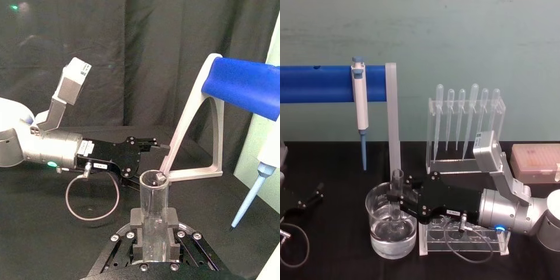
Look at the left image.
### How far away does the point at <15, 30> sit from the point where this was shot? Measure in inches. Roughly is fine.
25 inches

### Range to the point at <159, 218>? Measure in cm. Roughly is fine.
14 centimeters

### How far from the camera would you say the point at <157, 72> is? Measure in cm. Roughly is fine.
78 centimeters

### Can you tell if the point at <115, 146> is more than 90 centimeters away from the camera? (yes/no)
no

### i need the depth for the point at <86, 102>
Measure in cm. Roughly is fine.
77 centimeters

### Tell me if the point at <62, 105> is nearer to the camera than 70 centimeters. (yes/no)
yes

